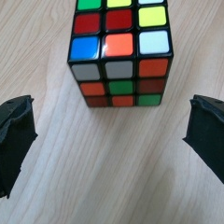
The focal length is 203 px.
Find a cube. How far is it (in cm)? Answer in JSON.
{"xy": [118, 51], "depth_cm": 10.8}
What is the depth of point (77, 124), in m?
0.155
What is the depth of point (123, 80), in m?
0.123
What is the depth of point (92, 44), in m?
0.112
